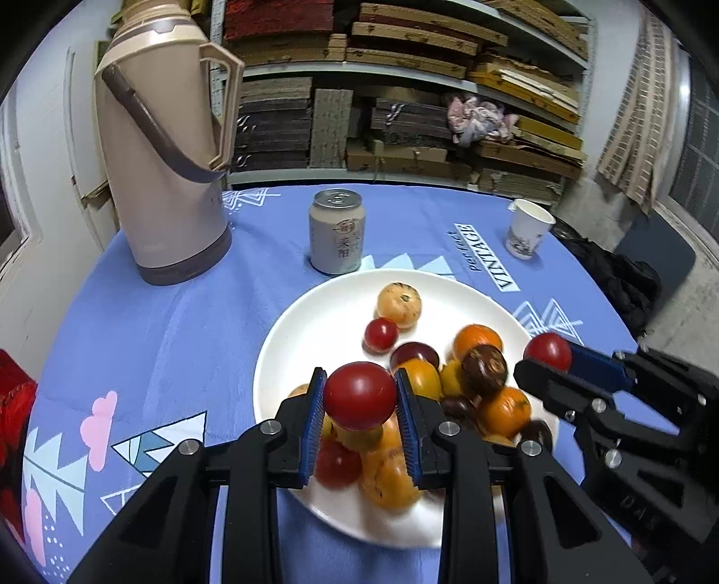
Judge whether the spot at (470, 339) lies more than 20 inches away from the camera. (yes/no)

No.

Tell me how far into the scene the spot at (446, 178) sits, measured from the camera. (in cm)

121 centimetres.

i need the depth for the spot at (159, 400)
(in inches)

8 inches.

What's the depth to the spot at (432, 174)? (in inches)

47 inches.

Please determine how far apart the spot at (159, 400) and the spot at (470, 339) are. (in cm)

29 centimetres.

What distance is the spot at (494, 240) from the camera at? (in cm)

43 centimetres.

